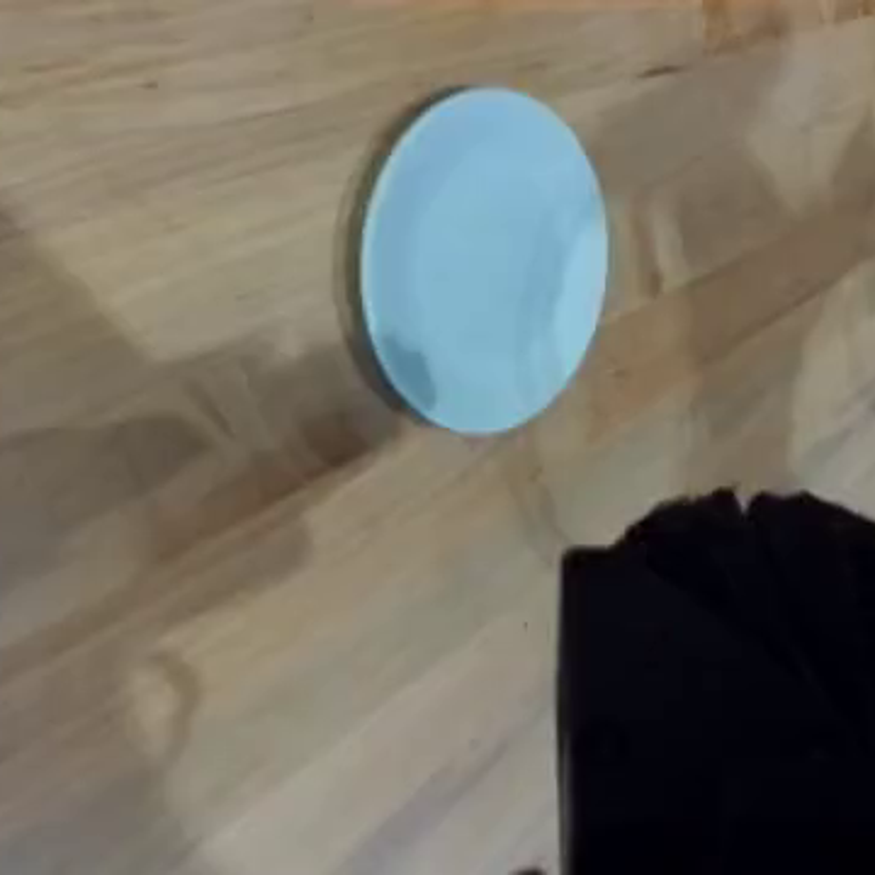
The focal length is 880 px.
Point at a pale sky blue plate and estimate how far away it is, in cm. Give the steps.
Location: (484, 219)
Endpoints: (472, 434), (495, 89)
Apparent size = √((495 - 472)² + (434 - 89)²) = 346 px
Actual size ≈ 11.4 cm
Distance = focal length · actual size / apparent size = 880 · 11.4 / 346 = 29.0 cm
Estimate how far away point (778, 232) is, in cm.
45.3
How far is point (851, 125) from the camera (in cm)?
48.6
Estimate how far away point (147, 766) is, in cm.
25.1
